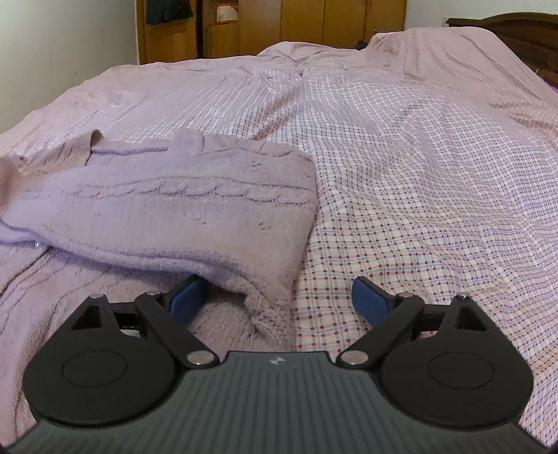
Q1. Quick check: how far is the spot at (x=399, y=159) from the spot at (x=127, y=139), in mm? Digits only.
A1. 352

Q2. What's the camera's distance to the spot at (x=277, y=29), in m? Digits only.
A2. 2.02

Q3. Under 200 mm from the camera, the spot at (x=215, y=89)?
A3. no

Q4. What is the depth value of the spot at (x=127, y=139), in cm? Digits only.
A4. 29

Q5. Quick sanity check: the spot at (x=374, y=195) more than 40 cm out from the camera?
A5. no

